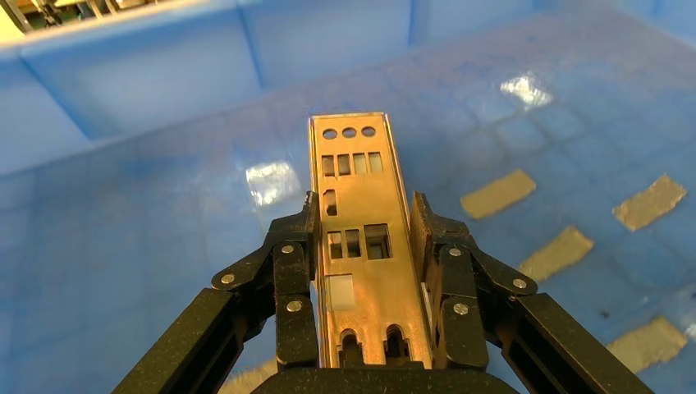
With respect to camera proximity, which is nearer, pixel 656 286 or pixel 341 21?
pixel 656 286

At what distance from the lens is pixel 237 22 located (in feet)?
0.793

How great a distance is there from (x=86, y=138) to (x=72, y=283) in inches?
4.61

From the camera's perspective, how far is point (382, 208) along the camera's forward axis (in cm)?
16.3

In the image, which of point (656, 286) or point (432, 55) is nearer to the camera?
point (656, 286)

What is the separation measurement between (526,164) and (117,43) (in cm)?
27.1

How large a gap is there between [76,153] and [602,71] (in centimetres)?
39.5

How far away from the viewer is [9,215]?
235 millimetres

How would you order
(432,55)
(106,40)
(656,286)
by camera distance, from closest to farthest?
(656,286) < (106,40) < (432,55)

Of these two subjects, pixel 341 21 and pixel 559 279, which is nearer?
pixel 559 279

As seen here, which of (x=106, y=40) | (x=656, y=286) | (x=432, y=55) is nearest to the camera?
(x=656, y=286)

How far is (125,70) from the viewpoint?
0.789 feet

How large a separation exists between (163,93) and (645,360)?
1.054ft

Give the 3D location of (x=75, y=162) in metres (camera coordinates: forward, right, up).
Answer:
(0.256, -0.197, 0.028)

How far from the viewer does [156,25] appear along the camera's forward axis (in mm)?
228

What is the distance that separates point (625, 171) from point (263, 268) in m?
0.220

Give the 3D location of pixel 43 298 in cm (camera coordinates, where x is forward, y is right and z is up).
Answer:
(19.8, -17.1, -5.4)

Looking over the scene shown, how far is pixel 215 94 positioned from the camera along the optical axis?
0.271 metres

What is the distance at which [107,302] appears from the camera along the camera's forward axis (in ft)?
0.632

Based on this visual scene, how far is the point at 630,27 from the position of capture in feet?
0.954

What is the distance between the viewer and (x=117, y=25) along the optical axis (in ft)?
0.733

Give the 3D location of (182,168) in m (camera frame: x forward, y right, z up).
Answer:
(0.244, -0.114, 0.022)

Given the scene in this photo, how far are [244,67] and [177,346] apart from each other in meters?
0.227
